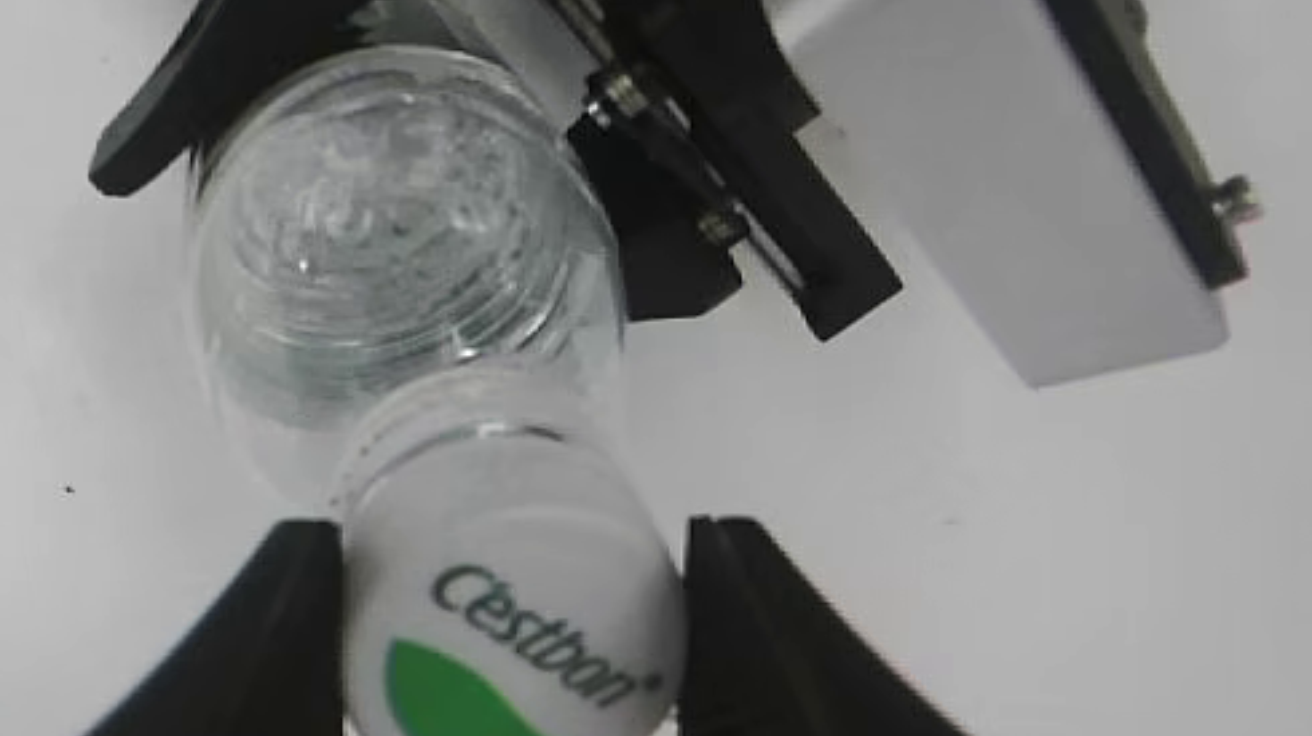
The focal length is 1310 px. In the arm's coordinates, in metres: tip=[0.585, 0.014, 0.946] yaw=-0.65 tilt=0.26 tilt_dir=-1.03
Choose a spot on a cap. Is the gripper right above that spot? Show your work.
Cap: pixel (510, 651)
Spot straight below the gripper: (518, 622)
Offset right in the image ~ -0.002 m
Offset up in the image ~ -0.001 m
Image right, in the arm's axes = (cos(yaw), sin(yaw)) = (cos(-0.65), sin(-0.65)) = (0.796, -0.605)
Image up, in the arm's axes = (-sin(yaw), cos(yaw)) = (0.605, 0.796)
Move = offset right * image right + offset up * image up = -0.002 * (0.796, -0.605) + (-0.001) * (0.605, 0.796) = (-0.002, 0.000) m
Goal = tip + move = (0.585, 0.014) + (-0.002, 0.000) = (0.583, 0.014) m
Length of the move = sqrt((-0.002)**2 + 0.000**2) = 0.002 m
Lined up (within 0.02 m)? 0.002 < 0.02, so yes
